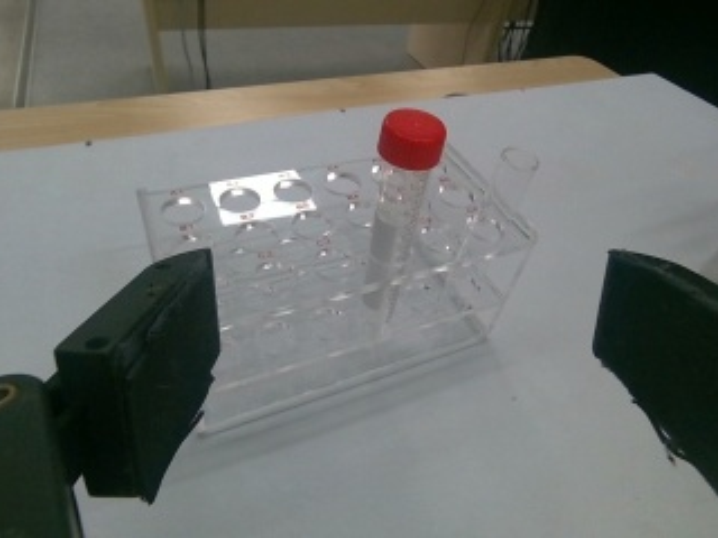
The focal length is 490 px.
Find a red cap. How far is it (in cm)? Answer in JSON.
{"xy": [411, 142], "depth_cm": 15.0}
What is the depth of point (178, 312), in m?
0.077
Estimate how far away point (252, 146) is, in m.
0.365
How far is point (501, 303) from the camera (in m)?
0.240
